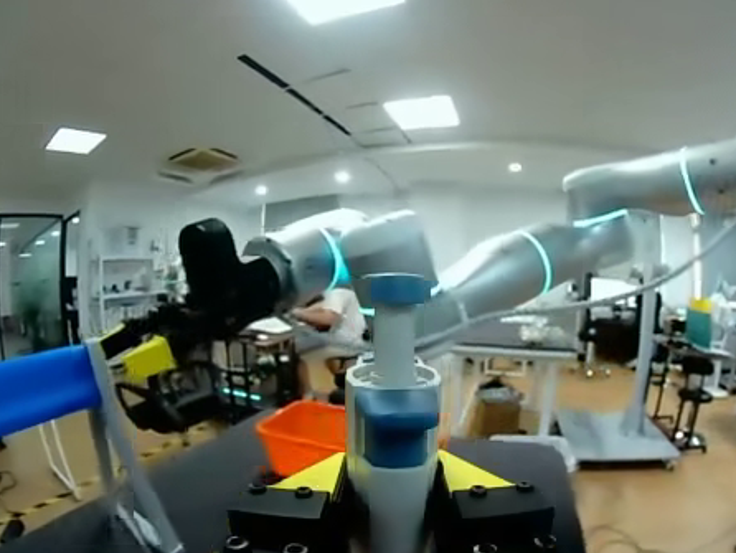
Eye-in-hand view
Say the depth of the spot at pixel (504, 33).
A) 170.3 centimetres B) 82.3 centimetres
A

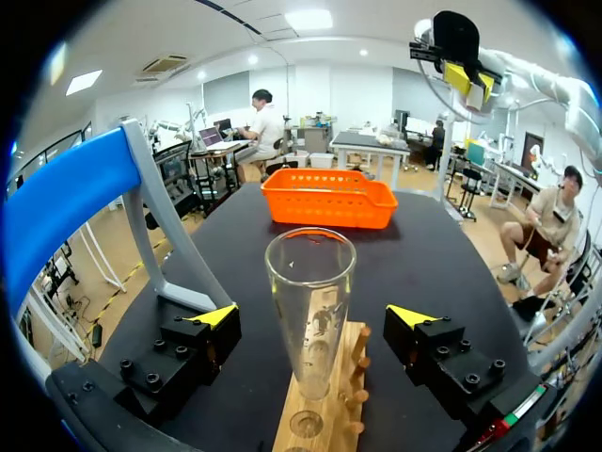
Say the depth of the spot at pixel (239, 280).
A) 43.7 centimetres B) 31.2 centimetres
B

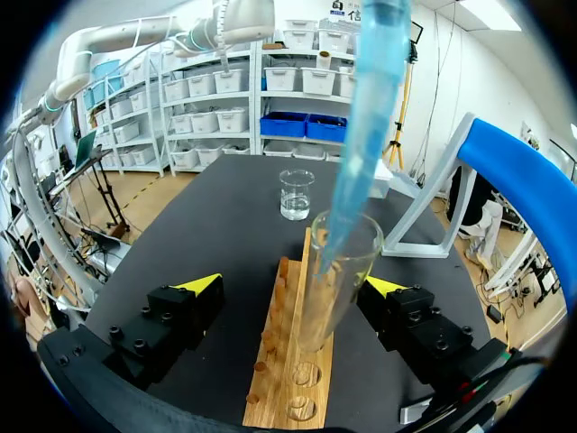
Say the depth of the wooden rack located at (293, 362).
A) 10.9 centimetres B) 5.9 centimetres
A

